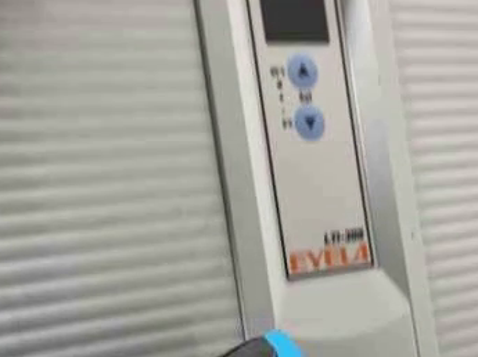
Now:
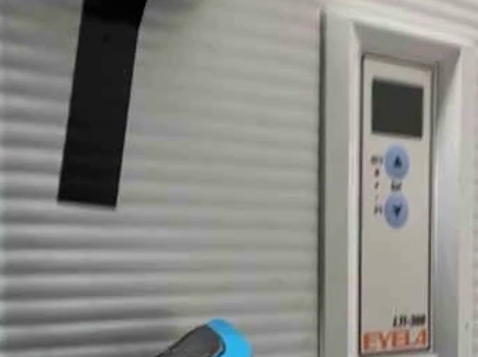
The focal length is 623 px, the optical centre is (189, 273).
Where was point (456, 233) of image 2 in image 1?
[384, 136]
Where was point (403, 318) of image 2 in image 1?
[336, 235]
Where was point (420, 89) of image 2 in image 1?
out of view
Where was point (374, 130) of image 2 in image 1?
[269, 40]
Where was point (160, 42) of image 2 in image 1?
out of view
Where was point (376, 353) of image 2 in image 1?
[307, 273]
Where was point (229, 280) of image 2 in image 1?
[118, 211]
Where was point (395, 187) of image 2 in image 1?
[304, 98]
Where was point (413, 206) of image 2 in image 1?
[330, 116]
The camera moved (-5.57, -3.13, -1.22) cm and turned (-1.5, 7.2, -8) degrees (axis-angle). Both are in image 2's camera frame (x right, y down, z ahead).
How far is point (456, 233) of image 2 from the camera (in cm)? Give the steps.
Match in image 1: (384, 136)
Lens distortion: small
Corrected for the turn = (384, 136) rotated by (1.5, -7.2, 8) degrees = (320, 146)
Parallax in x = 320 − 456 = -136 px
Pixels from centre = 320 − 189 = 131 px
Depth = (focal length × move right − pixels from centre × move ahead) / parallax = (623 × (-5.57) − 131 × (-1.22)) / (-136) = (-3470.11 − (-159.82)) / (-136) = -3310.29 / (-136) = 24.3 cm
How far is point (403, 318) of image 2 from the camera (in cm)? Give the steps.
Match in image 1: (336, 235)
Lens distortion: small
Corrected for the turn = (336, 235) rotated by (1.5, -7.2, 8) degrees = (261, 235)
Parallax in x = 261 − 403 = -142 px
Pixels from centre = 261 − 189 = 72 px
Depth = (focal length × move right − pixels from centre × move ahead) / parallax = (623 × (-5.57) − 72 × (-1.22)) / (-142) = (-3470.11 − (-87.84)) / (-142) = -3382.27 / (-142) = 23.8 cm
